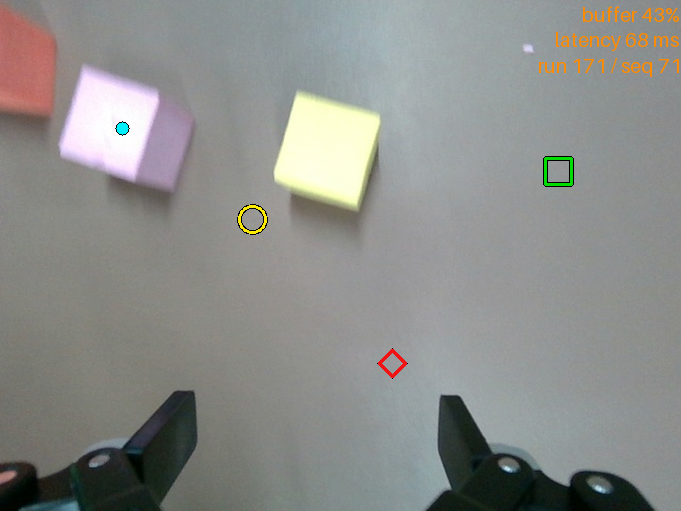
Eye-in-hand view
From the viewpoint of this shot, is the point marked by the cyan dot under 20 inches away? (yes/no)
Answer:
Yes
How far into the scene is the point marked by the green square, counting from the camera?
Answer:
The camera is separated from the point marked by the green square by 12.9 inches.
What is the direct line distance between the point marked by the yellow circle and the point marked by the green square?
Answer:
The estimated distance from the point marked by the green square to the point marked by the yellow circle is 9.9 inches.
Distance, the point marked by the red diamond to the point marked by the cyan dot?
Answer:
The point marked by the red diamond and the point marked by the cyan dot sit about 10.7 inches from each other.
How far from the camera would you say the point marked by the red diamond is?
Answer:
The range from the camera to the point marked by the red diamond is 13.6 inches.
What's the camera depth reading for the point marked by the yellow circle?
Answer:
The distance between the camera and the point marked by the yellow circle comes out to 13.6 inches.
